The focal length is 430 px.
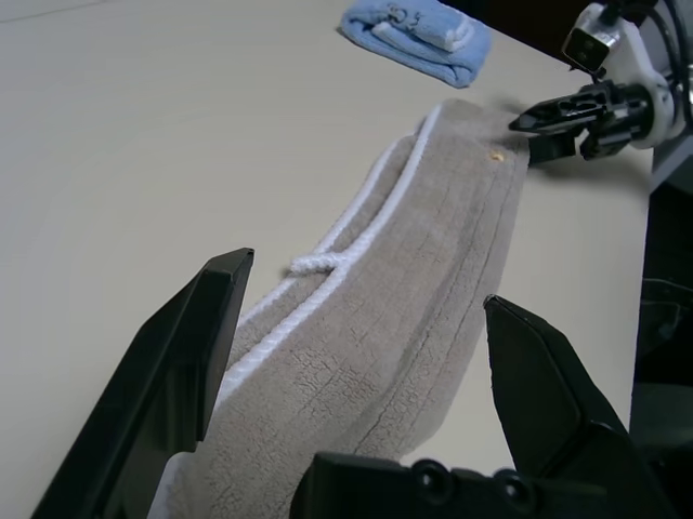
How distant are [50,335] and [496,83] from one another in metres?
0.53

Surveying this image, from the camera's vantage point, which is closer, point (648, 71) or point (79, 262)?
point (79, 262)

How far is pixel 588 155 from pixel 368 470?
0.43 metres

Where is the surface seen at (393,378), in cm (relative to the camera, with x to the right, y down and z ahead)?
(2.7, 6.5, 23.9)

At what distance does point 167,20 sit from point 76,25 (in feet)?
0.30

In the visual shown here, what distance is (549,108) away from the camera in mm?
385

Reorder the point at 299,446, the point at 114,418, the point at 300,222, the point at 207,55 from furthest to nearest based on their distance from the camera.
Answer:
the point at 207,55, the point at 300,222, the point at 299,446, the point at 114,418

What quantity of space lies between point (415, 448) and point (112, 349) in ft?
0.55

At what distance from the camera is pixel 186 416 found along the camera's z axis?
0.272 ft

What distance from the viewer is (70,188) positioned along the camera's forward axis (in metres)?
0.29

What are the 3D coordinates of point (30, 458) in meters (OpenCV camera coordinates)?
(-0.140, 0.087, 0.189)

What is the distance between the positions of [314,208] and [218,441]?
6.97 inches

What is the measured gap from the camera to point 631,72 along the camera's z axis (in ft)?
1.24

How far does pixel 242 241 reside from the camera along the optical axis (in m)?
0.29

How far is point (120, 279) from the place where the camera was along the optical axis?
0.25 meters

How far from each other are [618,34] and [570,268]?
0.765ft

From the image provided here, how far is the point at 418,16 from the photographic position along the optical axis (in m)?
0.50

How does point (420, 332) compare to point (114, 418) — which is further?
point (420, 332)

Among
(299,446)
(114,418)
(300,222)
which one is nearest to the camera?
(114,418)

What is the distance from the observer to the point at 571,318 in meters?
0.30

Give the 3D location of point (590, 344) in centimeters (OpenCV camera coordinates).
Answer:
(16.7, 5.6, 29.0)

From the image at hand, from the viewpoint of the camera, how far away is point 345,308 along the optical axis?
10.25 inches

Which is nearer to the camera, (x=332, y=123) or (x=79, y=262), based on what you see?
(x=79, y=262)
